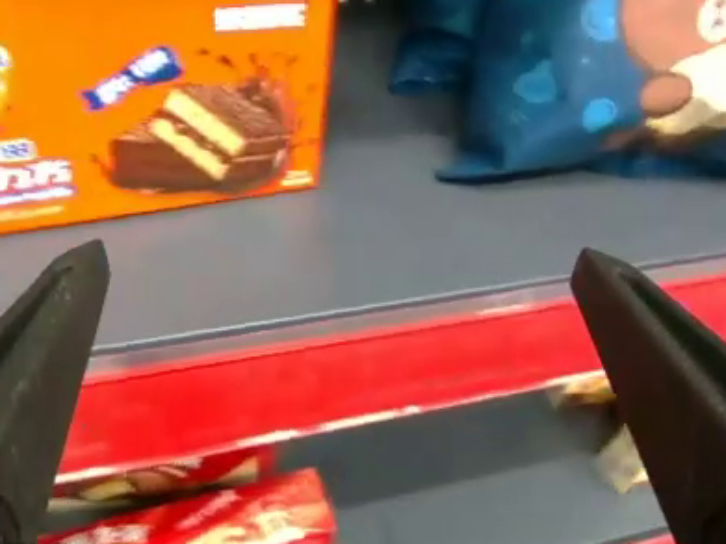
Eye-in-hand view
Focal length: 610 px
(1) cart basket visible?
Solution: No.
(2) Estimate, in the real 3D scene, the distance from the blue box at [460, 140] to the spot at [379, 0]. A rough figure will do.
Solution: Not in this picture.
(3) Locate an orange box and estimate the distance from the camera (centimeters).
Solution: [82, 77], 22 cm
